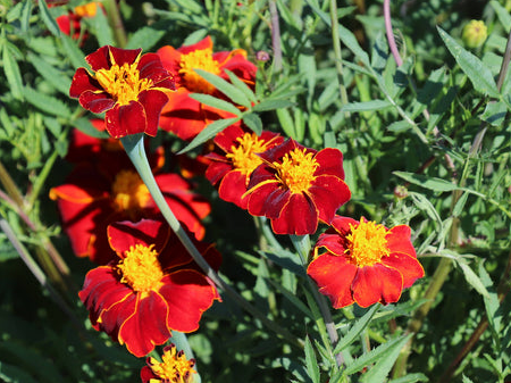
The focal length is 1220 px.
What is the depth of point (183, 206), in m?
0.396
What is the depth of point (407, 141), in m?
0.398
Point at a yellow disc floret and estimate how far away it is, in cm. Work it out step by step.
Location: (141, 269)
Edges: (133, 246), (149, 292)
Apparent size = √((149 - 133)² + (292 - 246)²) = 49 px
Physical size ≈ 1.4 cm
Distance from the camera = focal length × physical size / apparent size = 1220 × 1.4 / 49 = 34.9 cm
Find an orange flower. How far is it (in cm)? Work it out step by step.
Location: (363, 263)
Edges: (309, 264), (418, 260)
Apparent size = √((418 - 309)² + (264 - 260)²) = 109 px
Physical size ≈ 2.9 cm
Distance from the camera = focal length × physical size / apparent size = 1220 × 2.9 / 109 = 32.5 cm
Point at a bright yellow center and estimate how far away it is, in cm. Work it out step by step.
Location: (123, 83)
Edges: (94, 74), (151, 88)
Apparent size = √((151 - 94)² + (88 - 74)²) = 59 px
Physical size ≈ 1.5 cm
Distance from the camera = focal length × physical size / apparent size = 1220 × 1.5 / 59 = 31.0 cm
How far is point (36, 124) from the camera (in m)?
0.428
